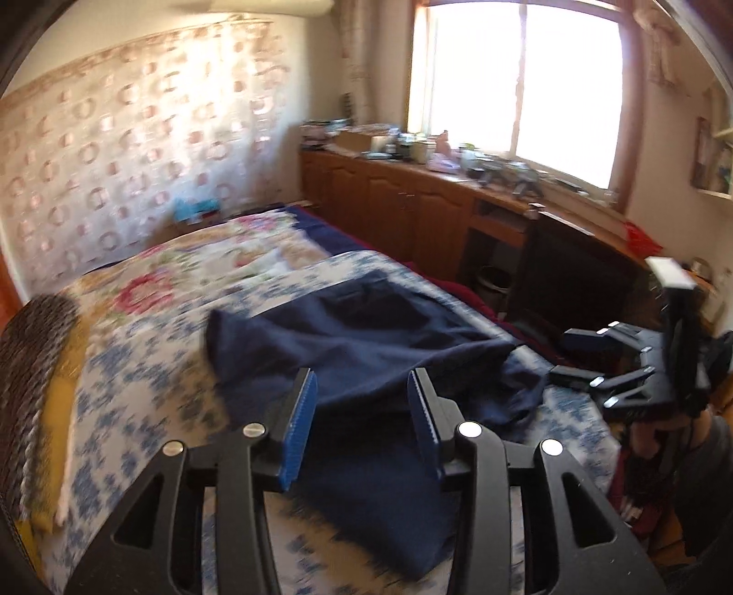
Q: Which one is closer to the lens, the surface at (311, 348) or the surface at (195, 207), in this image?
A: The surface at (311, 348), I think.
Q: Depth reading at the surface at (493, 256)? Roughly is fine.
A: The surface at (493, 256) sits about 1.4 m away.
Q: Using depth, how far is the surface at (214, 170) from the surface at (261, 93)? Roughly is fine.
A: The distance is about 0.6 m.
